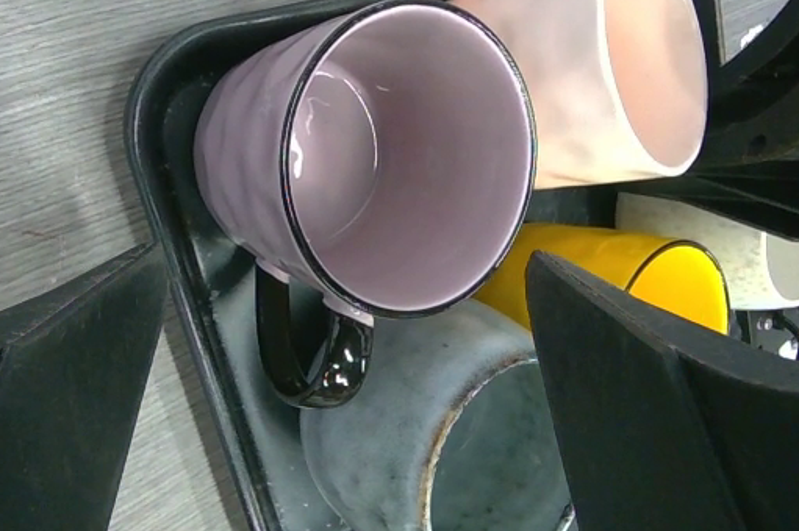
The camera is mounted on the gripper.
the black tray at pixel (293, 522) L/R of the gripper = left
